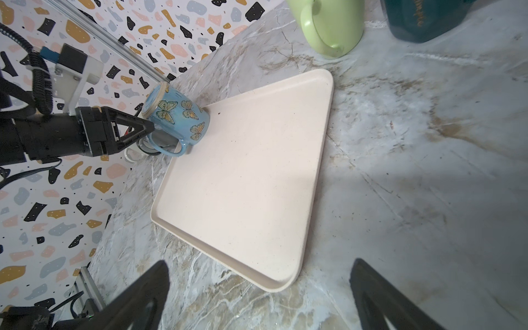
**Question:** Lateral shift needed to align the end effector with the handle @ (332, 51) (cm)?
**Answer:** right 9.0

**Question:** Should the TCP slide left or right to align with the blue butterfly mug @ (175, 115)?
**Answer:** left

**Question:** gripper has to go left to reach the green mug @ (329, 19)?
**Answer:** no

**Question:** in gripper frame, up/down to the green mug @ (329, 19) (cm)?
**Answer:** up 13.2

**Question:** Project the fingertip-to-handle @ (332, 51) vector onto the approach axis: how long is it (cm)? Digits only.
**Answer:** 20.8

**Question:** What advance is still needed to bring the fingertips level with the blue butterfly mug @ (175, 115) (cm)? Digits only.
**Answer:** 30.9

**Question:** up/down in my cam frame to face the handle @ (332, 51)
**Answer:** up

